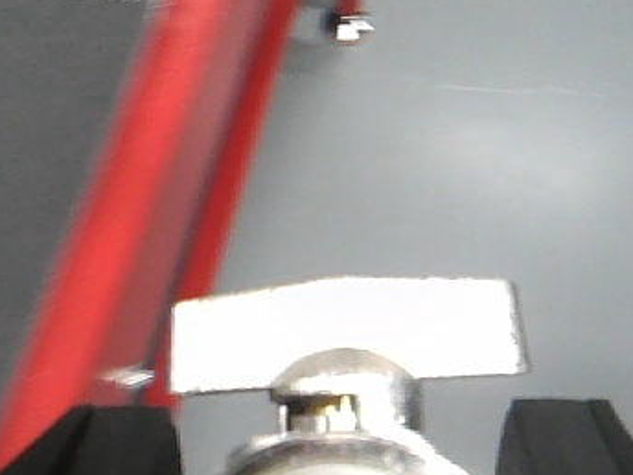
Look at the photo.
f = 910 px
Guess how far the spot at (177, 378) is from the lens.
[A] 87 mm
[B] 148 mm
[B] 148 mm
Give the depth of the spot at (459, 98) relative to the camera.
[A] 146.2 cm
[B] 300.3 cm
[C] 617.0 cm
[A] 146.2 cm
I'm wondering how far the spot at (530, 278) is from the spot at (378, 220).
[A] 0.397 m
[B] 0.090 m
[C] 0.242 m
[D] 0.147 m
[C] 0.242 m
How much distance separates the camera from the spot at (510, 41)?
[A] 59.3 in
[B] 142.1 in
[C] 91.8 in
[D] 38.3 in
[A] 59.3 in
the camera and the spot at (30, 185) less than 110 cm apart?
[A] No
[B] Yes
[B] Yes
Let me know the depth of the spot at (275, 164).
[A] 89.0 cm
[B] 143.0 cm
[B] 143.0 cm
